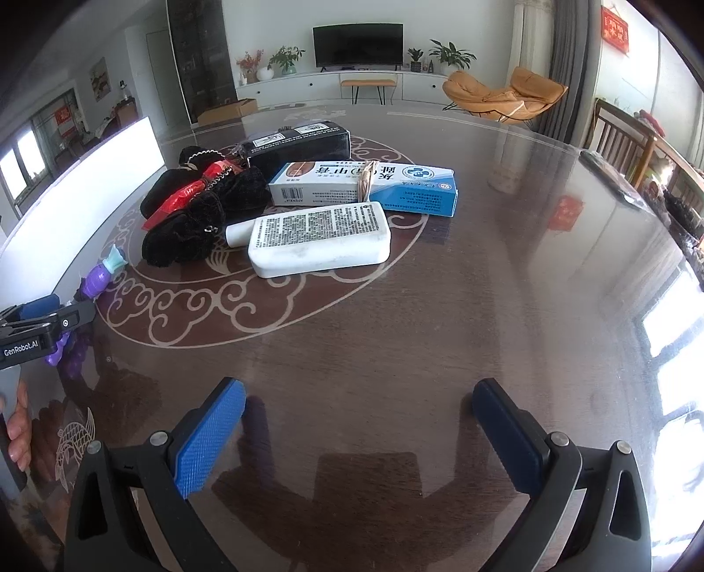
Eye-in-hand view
From the lens, the spot at (x=153, y=334) is about 13cm away.
The estimated distance from the spot at (x=267, y=108) to the spot at (x=407, y=288) is 310cm.
Relative to the camera, the spot at (x=188, y=357) sits at a depth of 12cm.
The 3D distance between the spot at (x=188, y=357) and the spot at (x=506, y=184) comes to 30cm.
The vector from the spot at (x=455, y=290) to the spot at (x=484, y=376) has a length of 5cm.
The camera's distance to the spot at (x=407, y=288) comes out to 15cm.
The camera's distance to the spot at (x=267, y=108) comes out to 224cm.
The spot at (x=484, y=376) appears at a camera distance of 11cm.
